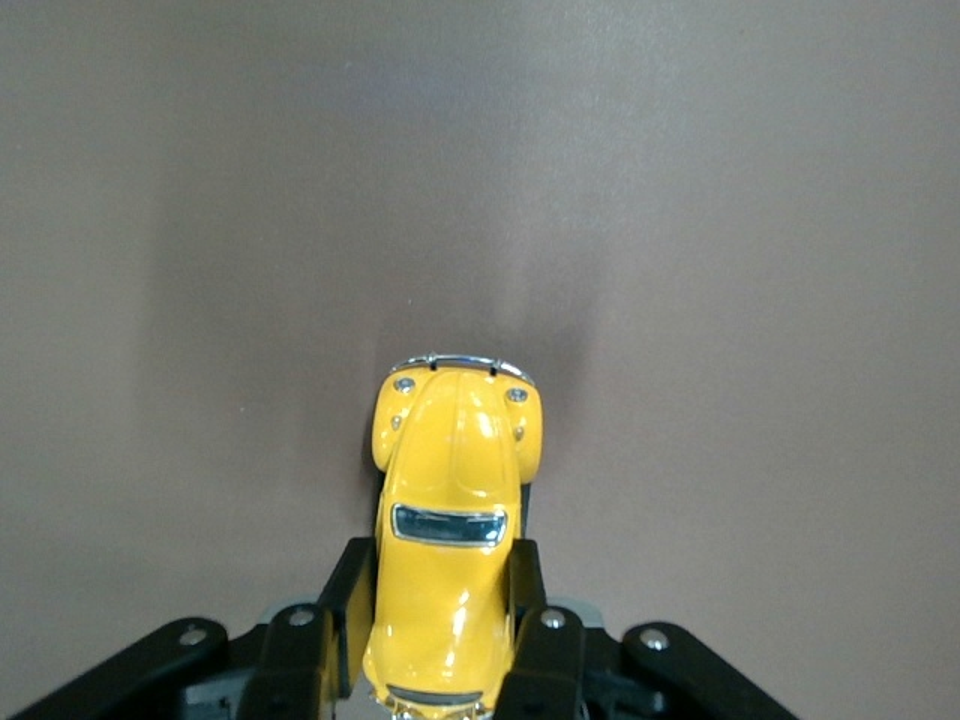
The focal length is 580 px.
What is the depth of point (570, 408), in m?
0.184
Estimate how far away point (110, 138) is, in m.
0.170
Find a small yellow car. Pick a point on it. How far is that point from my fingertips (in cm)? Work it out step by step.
Where the fingertips would meet: pixel (445, 573), depth: about 16.4 cm
Small yellow car: pixel (458, 419), depth: about 14.6 cm
Forward = object depth - fingertip depth = 14.6 - 16.4 = -1.8 cm
Right of the fingertips: about 0.4 cm
Down from the fingertips: about -4.5 cm
Distance = sqrt(forward^2 + right^2 + down^2) = sqrt((-1.8)^2 + 0.4^2 + (-4.5)^2) = 4.9 cm
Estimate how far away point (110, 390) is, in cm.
17.2
